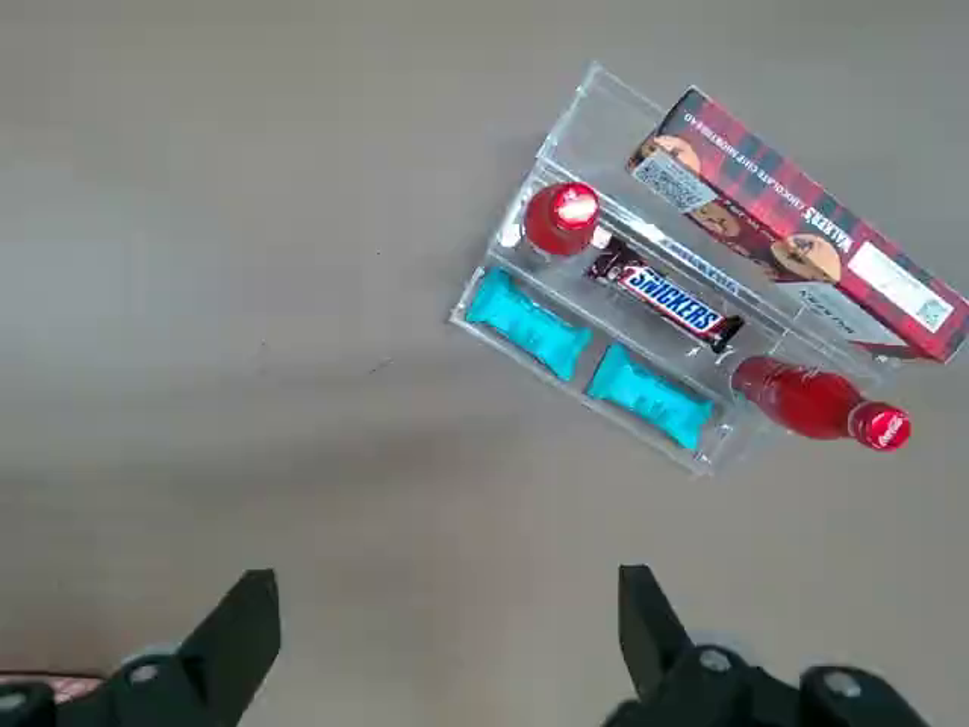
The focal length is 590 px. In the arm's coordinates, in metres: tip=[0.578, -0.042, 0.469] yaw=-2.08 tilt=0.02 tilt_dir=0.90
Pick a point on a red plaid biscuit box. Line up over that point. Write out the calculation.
Red plaid biscuit box: pixel (701, 159)
Spot straight below the gripper: (490, 368)
Gap right in the picture ≈ 0.137 m
Gap up in the picture ≈ 0.157 m
Picture right, in the arm's axes = (cos(yaw), sin(yaw)) = (cos(-2.08), sin(-2.08)) = (-0.487, -0.873)
Picture up, in the arm's axes = (-sin(yaw), cos(yaw)) = (0.873, -0.487)
Move = gap right × picture right + gap up × picture up = 0.137 × (-0.487, -0.873) + 0.157 × (0.873, -0.487) = (0.070, -0.196) m
Target = tip + move = (0.578, -0.042) + (0.070, -0.196) = (0.648, -0.238) m
Distance to move = √(0.070² + (-0.196)²) = 0.208 m
Lined up before the move (within 0.02 m)? 0.208 ≥ 0.02, so no
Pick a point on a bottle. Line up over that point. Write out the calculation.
Bottle: pixel (819, 405)
Spot straight below the gripper: (490, 368)
Gap right in the picture ≈ 0.234 m
Gap up in the picture ≈ -0.003 m
Picture right, in the arm's axes = (cos(yaw), sin(yaw)) = (cos(-2.08), sin(-2.08)) = (-0.487, -0.873)
Picture up, in the arm's axes = (-sin(yaw), cos(yaw)) = (0.873, -0.487)
Move = gap right × picture right + gap up × picture up = 0.234 × (-0.487, -0.873) + (-0.003) × (0.873, -0.487) = (-0.117, -0.203) m
Target = tip + move = (0.578, -0.042) + (-0.117, -0.203) = (0.461, -0.245) m
Distance to move = √((-0.117)² + (-0.203)²) = 0.234 m
Lined up before the move (within 0.02 m)? 0.234 ≥ 0.02, so no
